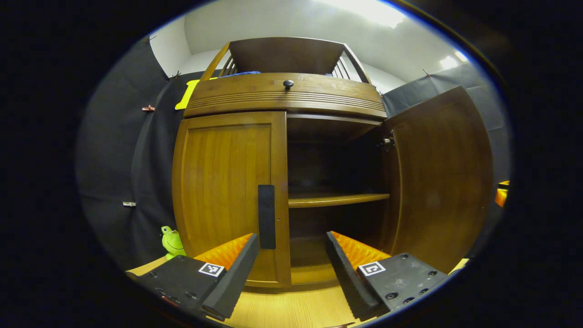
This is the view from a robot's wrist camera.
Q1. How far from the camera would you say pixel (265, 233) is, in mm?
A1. 253

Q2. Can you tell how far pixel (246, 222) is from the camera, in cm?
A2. 28.5

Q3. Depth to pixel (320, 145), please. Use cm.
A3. 66.6

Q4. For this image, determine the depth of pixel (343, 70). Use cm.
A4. 58.5

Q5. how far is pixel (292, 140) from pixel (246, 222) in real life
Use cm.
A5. 42.2

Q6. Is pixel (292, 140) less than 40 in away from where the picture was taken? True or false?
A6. True.

